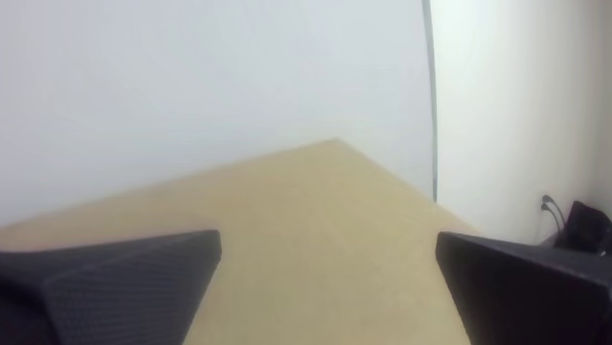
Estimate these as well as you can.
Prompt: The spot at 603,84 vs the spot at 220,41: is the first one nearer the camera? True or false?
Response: False

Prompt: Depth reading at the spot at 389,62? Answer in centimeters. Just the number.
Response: 71.0

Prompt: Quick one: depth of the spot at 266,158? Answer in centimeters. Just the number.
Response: 56.6

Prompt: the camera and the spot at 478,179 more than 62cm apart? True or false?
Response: True

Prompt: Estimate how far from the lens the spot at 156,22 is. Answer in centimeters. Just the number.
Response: 54.1

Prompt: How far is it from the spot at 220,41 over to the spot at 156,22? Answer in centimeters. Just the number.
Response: 12.6

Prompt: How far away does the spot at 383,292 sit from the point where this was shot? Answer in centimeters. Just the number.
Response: 26.1

